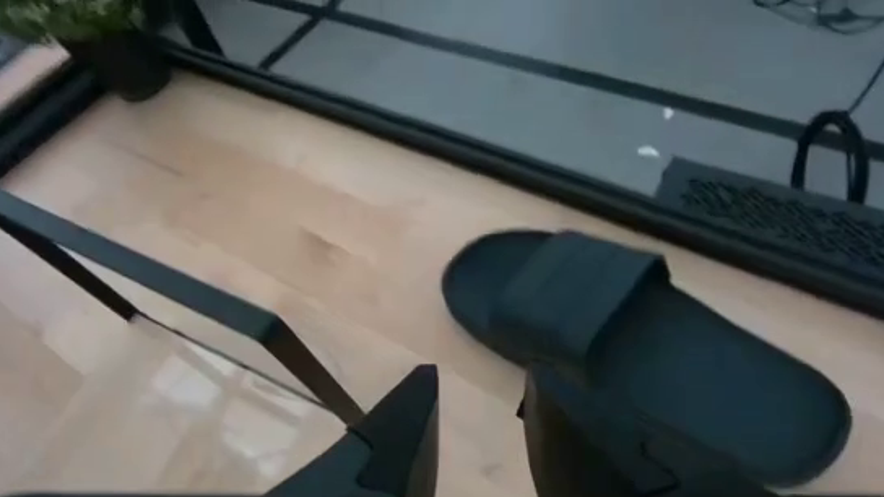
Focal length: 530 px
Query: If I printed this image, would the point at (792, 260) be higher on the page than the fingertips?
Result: yes
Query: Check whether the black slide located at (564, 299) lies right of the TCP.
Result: yes
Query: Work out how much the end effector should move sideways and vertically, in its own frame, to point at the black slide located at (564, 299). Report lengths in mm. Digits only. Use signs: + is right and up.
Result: [68, -53]
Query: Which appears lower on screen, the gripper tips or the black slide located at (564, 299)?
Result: the gripper tips
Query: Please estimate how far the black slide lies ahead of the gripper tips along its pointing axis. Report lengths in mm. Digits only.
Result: 187
